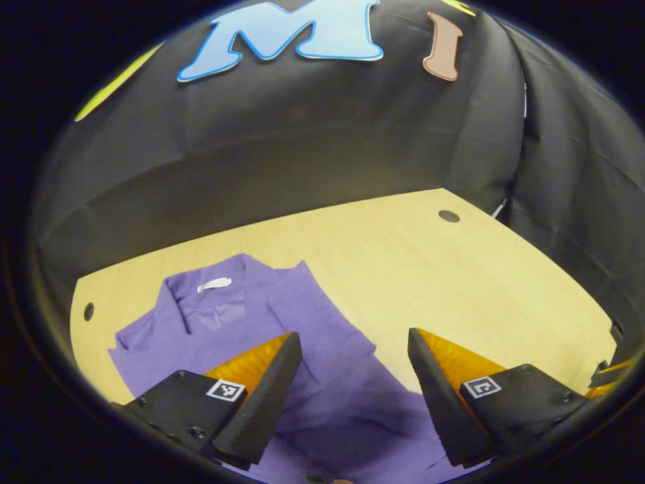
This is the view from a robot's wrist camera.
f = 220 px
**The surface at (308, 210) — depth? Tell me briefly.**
Looking through the camera, the surface at (308, 210) is about 49.2 cm away.

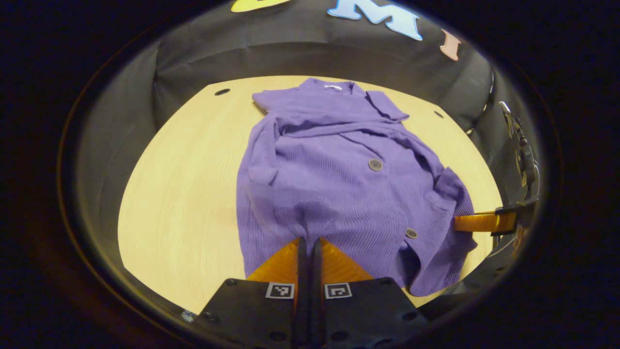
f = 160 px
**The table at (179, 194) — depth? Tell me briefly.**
Looking through the camera, the table at (179, 194) is about 19.6 cm away.

